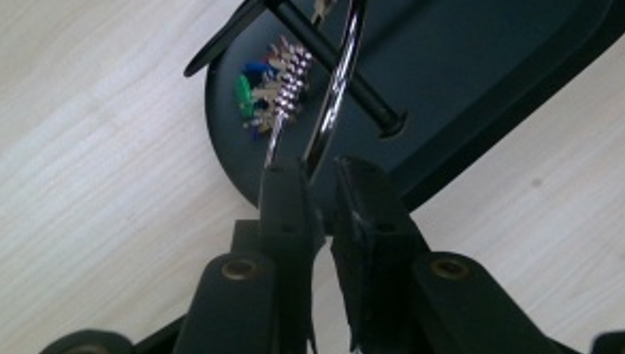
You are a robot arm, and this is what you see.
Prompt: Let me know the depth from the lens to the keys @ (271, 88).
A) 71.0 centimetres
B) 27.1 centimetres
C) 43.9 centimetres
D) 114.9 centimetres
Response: B

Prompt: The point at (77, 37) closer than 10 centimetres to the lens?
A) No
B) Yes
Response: A

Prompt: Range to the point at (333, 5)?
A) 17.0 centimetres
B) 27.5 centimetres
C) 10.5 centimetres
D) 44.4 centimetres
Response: B

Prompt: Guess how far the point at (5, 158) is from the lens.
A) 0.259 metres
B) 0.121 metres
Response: A

